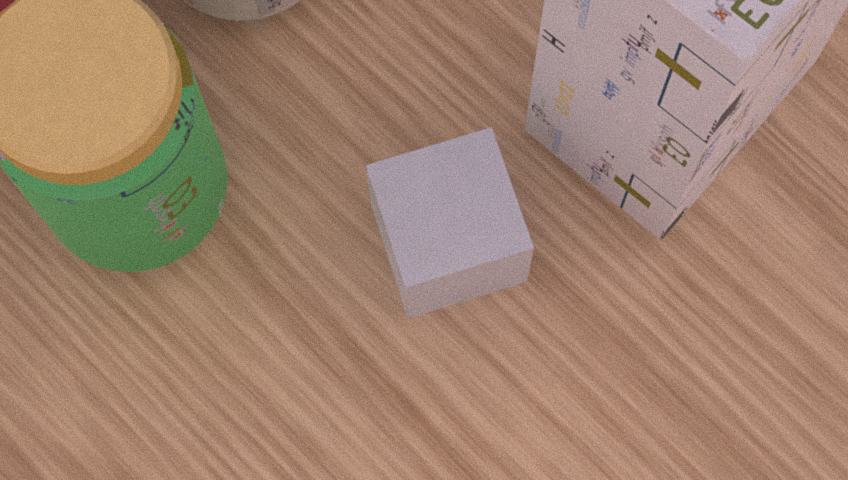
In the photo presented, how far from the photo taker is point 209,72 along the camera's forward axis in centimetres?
62.1

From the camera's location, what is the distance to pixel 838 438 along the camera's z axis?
581 mm

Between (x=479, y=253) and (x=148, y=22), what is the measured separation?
0.134 meters

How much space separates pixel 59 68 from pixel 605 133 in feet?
0.590

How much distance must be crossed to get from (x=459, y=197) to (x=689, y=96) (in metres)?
0.106

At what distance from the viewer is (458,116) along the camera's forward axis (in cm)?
61.5

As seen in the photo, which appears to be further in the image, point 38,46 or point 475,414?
point 475,414

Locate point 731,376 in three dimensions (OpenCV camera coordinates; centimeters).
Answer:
(10.9, 4.8, 58.8)

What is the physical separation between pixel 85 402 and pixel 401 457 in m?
0.114

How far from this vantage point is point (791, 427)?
582 millimetres

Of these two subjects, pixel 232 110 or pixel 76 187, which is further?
pixel 232 110

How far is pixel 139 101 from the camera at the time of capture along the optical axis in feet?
1.633

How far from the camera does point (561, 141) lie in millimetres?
593

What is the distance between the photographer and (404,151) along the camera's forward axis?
612 mm

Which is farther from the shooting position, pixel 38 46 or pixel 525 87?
pixel 525 87

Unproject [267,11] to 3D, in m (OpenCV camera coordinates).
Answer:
(-0.058, -0.085, 0.616)

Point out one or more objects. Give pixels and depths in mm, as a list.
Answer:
- block (450, 222): 557 mm

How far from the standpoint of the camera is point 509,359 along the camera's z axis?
59.0 cm
